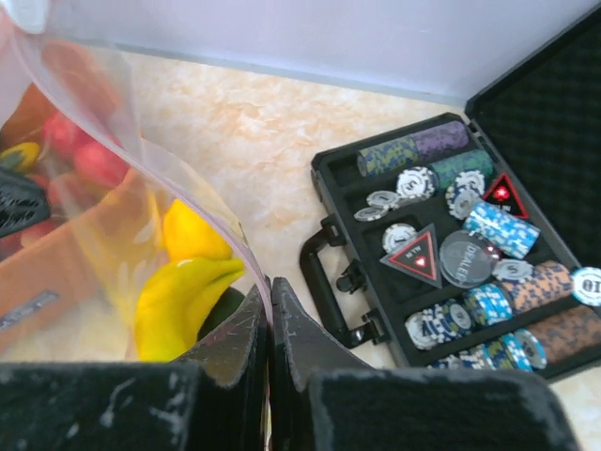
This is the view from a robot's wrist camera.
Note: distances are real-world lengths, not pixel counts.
point (580, 92) / point (505, 405) distance - 559 millimetres
point (189, 92) to point (485, 201) dist - 469 millimetres
point (23, 245) observed depth - 354 millimetres
point (485, 201) z distance from camera - 476 millimetres
